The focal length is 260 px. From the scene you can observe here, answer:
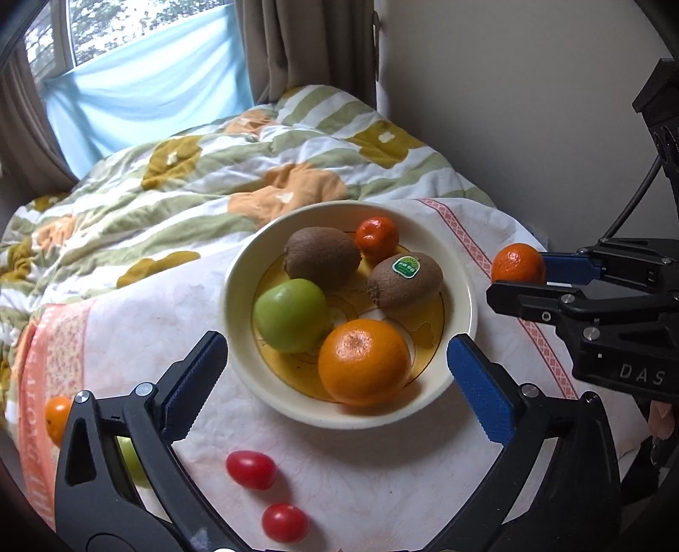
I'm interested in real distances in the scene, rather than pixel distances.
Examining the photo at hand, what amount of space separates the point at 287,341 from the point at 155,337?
14.5 centimetres

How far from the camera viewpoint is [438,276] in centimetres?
19.0

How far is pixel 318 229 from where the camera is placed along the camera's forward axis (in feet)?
0.692

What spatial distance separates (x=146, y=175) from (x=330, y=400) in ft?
2.954

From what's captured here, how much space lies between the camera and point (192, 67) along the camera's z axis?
85.4cm

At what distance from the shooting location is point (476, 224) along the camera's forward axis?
26.9cm

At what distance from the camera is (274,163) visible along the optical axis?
65.3 centimetres

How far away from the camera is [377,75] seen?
3.420 feet

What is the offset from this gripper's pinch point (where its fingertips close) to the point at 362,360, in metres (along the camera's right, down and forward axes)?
(0.014, 0.022, 0.008)

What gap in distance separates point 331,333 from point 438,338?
8.8cm

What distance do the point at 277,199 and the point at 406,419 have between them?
52.8 cm

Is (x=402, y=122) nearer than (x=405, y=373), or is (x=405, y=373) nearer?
(x=405, y=373)

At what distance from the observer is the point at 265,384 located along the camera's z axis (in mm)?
151

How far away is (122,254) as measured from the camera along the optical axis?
510 mm

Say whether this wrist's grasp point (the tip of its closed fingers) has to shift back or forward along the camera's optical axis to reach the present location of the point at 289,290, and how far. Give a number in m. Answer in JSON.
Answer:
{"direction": "forward", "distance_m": 0.036}

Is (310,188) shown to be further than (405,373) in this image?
Yes

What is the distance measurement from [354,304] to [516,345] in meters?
0.154

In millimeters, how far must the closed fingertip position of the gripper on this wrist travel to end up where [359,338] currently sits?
25

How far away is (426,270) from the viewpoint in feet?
0.615

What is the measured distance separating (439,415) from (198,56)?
4.845 feet

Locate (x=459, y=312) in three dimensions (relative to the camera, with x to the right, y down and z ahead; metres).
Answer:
(0.094, 0.041, 0.186)

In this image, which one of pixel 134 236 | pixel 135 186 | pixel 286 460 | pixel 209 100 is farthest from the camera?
pixel 209 100

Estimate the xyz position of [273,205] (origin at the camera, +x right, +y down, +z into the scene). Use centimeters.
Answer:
(-14.6, -12.2, 56.9)

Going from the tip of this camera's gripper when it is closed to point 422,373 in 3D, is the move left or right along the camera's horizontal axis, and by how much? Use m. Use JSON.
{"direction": "right", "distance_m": 0.061}

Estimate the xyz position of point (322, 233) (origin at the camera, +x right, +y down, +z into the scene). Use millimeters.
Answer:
(-13, -21, 207)

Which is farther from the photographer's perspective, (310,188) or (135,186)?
(135,186)

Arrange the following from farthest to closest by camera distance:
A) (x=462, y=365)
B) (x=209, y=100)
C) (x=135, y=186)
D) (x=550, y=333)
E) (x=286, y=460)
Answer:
(x=209, y=100) > (x=135, y=186) > (x=550, y=333) > (x=286, y=460) > (x=462, y=365)
